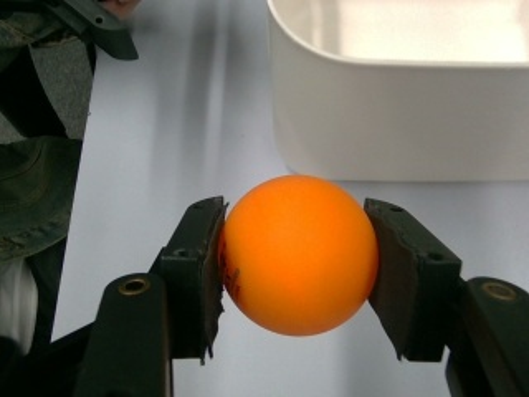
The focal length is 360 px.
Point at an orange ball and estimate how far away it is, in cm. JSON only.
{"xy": [300, 265], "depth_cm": 6.6}
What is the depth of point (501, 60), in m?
0.294
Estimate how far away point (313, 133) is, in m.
0.194
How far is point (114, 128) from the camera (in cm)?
28.9
